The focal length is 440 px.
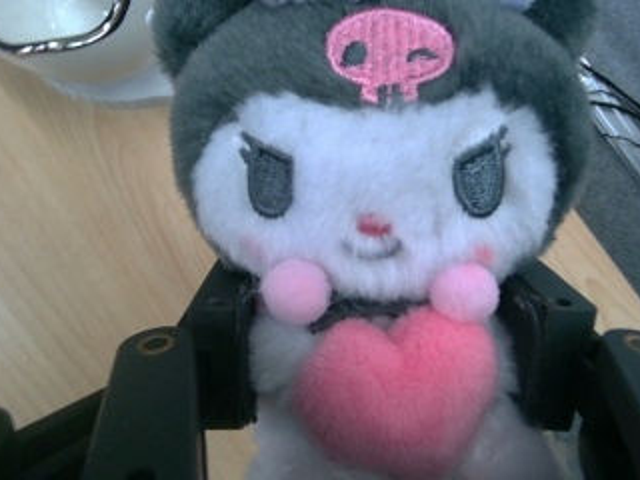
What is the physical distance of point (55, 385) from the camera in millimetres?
294

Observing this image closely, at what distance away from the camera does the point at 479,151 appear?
0.229ft

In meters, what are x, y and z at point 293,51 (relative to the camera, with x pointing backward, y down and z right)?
(-0.069, -0.030, -0.004)

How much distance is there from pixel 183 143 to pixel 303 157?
0.02 m

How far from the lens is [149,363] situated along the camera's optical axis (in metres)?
0.06

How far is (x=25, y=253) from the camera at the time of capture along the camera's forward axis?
300mm

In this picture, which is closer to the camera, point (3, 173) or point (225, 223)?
point (225, 223)

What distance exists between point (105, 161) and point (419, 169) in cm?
30.0

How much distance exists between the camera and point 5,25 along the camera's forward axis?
24.9 cm

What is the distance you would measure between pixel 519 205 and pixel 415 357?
0.102ft

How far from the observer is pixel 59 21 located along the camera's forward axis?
0.25m

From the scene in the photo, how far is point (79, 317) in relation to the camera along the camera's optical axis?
0.986 feet

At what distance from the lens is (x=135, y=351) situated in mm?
67

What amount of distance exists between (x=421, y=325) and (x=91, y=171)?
305 millimetres

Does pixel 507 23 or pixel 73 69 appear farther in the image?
pixel 73 69

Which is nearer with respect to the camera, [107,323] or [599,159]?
[107,323]

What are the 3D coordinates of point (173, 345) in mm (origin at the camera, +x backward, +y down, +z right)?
(-69, 16, -23)
